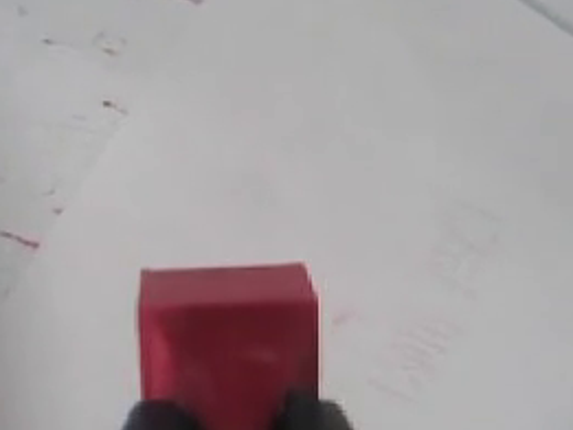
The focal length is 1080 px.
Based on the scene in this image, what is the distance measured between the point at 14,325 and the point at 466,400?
0.090 meters

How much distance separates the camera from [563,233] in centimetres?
21.1

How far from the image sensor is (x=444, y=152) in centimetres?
21.0

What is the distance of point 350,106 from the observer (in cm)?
21.0

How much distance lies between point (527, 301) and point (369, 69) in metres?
0.054

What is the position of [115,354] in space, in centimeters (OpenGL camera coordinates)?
(-3.4, -2.8, -21.3)

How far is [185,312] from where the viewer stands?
0.119 metres

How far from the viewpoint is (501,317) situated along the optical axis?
21.2 centimetres

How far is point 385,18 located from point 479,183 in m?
0.036

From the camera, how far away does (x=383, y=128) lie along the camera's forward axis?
0.688ft

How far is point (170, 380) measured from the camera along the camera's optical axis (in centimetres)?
11.6

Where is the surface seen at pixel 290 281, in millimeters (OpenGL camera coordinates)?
(0, -8, -130)

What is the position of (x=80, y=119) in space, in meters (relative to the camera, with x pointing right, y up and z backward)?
(-0.041, 0.019, -0.210)

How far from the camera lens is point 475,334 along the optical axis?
21.2cm

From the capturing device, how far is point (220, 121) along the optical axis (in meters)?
0.210

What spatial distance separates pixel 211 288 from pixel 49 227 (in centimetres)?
9.4

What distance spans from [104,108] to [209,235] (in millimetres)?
33

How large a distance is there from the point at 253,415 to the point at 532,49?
0.392 feet
